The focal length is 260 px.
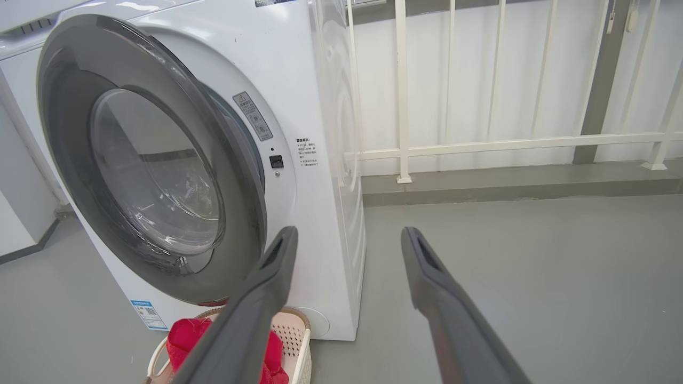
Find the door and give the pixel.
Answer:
(248, 213)

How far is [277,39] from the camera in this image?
1.190ft

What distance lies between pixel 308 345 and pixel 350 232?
0.229 metres

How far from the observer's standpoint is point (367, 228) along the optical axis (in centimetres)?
103.0

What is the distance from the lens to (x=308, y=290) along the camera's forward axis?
0.539m

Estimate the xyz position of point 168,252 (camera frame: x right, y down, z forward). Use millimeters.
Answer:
(-342, 125, 519)

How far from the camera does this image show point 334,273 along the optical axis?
0.512 metres

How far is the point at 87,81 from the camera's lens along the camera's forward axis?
389 millimetres

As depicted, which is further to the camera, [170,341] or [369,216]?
[369,216]

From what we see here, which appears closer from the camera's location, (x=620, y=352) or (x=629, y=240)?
(x=620, y=352)

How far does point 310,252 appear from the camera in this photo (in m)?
0.500

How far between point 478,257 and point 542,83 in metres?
0.812

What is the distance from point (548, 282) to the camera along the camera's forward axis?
67.9 centimetres

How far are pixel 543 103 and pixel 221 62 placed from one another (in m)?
1.314

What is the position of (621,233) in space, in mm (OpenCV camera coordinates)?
(927, 140, 808)

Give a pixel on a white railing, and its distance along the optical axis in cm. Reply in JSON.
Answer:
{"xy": [507, 142], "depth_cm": 113.5}

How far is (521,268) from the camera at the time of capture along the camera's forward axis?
74.3cm

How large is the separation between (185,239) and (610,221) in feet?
4.316

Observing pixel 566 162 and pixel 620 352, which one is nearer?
pixel 620 352
